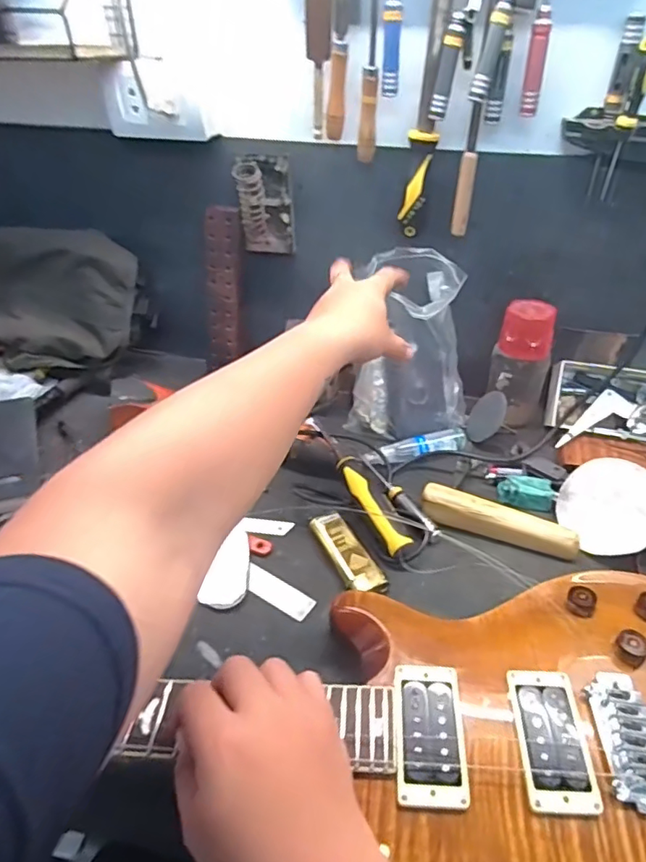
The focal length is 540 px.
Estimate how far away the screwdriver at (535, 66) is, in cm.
54.0
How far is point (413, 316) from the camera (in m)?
0.622
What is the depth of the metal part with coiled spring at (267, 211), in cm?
67.3
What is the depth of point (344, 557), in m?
0.551
